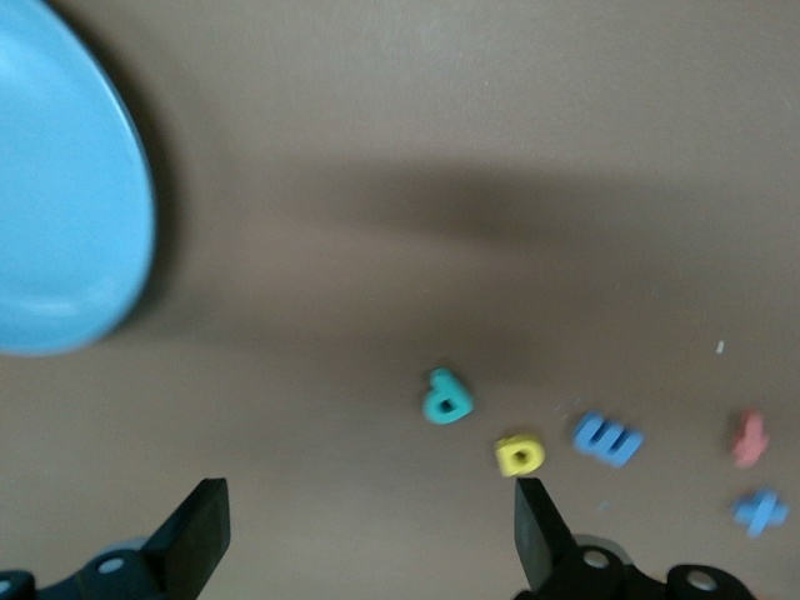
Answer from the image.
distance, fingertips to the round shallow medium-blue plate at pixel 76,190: 22cm.
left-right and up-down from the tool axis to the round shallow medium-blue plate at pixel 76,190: Left by 16cm; up by 11cm.
